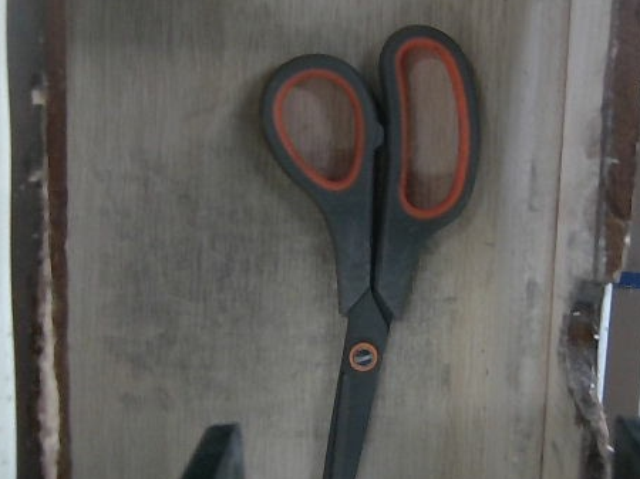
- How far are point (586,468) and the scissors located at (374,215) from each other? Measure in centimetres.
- 10.5cm.
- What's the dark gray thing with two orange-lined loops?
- A pair of scissors
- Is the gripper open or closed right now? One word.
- Open
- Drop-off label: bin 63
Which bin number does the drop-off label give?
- Bin 63
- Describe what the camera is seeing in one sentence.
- A pair of dark gray scissors with orange-lined handles lies on a worn, light wood-like surface, with dark gripper tips at the bottom edge.
